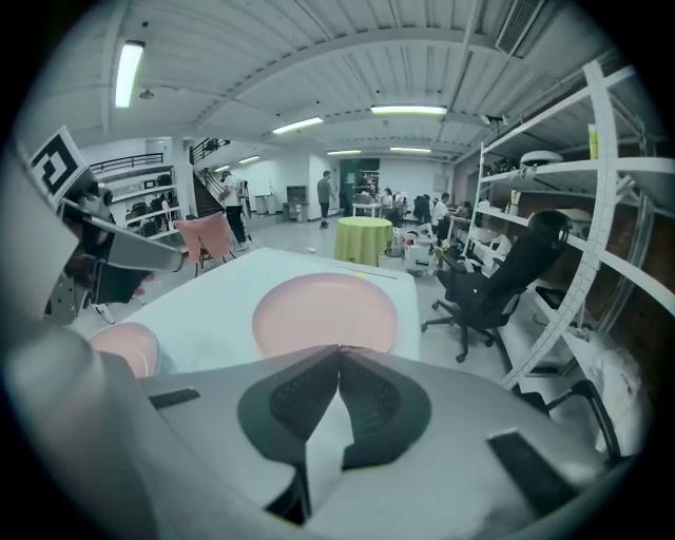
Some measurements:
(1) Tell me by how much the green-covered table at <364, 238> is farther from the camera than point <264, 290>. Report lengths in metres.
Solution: 1.163 m
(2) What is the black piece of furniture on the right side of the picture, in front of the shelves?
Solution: It is a black office chair on wheels.
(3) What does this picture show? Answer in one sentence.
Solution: It shows a gripper's view of pink plates on a white table in a busy open workspace with shelves, chairs and people.
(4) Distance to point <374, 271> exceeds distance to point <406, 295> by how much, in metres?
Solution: 0.115 m
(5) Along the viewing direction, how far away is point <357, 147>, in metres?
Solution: 4.643 m
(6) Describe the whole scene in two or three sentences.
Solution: A fisheye view shows a gripper in front of a white table with pink plates on it. Beyond it is a large indoor workspace with a round table under a yellow-green cloth, shelving and a black office chair. Several people are standing or sitting in the background under bright ceiling lights.
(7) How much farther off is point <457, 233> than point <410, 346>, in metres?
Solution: 3.874 m
